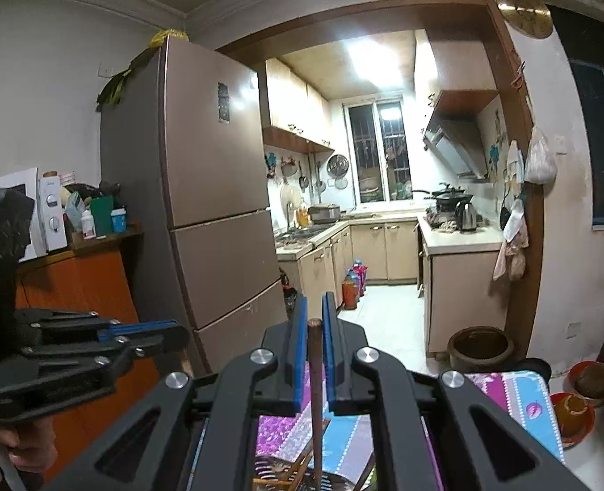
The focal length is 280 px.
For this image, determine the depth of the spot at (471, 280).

Approx. 135.8 centimetres.

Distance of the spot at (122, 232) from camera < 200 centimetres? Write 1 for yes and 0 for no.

1

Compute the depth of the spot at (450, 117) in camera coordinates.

Approx. 172.0 centimetres.

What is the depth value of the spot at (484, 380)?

Approx. 45.0 centimetres.

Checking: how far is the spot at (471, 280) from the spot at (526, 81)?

Approx. 114.2 centimetres.

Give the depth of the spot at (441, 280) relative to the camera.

Approx. 143.4 centimetres.

